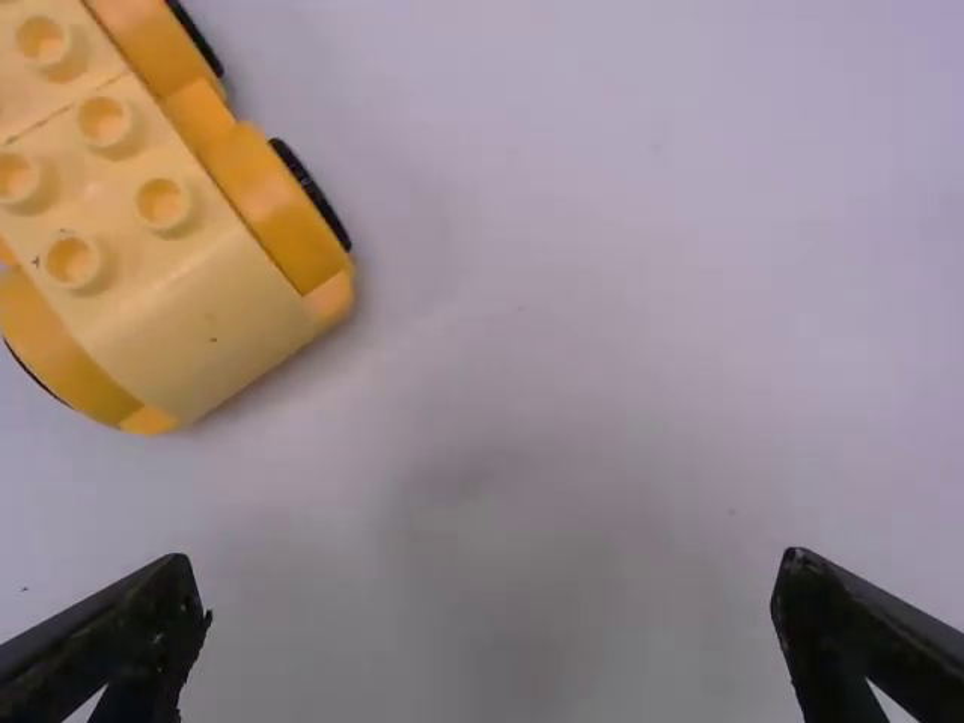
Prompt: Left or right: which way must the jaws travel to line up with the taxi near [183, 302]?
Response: left

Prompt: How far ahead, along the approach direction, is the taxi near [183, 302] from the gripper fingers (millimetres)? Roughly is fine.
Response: 21mm

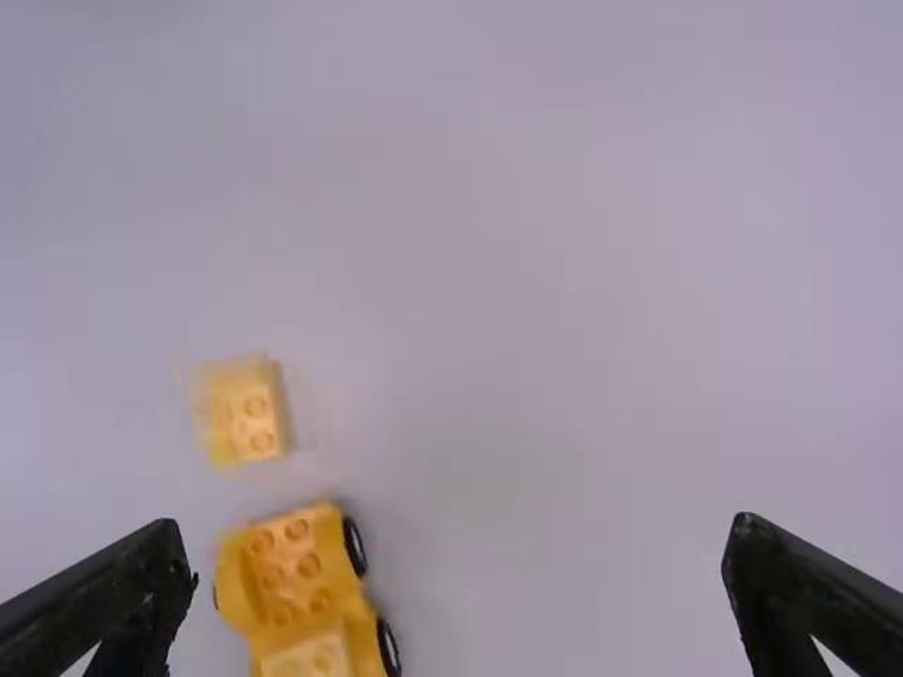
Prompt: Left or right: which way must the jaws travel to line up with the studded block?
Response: left

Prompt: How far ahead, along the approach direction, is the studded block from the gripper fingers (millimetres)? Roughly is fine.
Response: 134mm

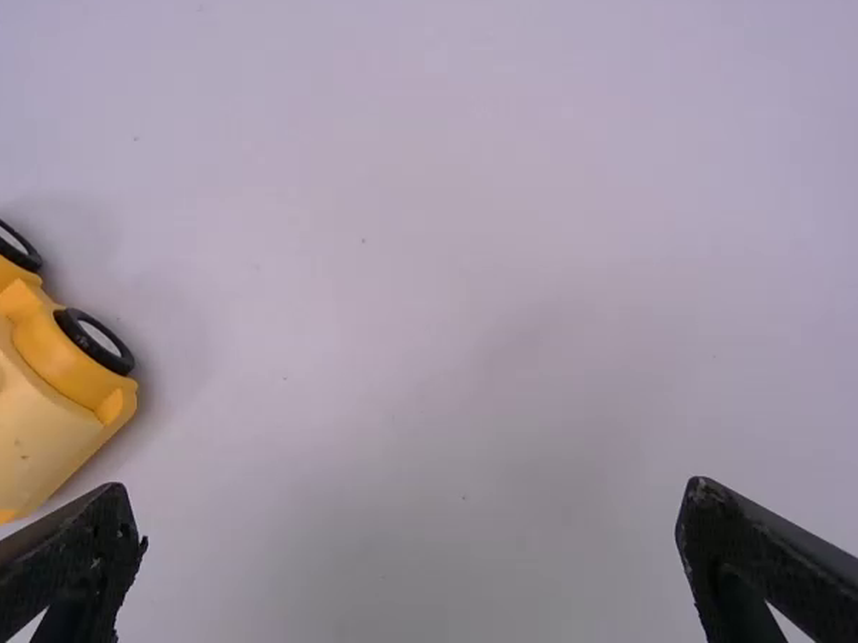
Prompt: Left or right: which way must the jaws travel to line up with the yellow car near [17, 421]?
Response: left

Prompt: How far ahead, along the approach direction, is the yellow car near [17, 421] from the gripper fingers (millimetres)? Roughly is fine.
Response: 43mm

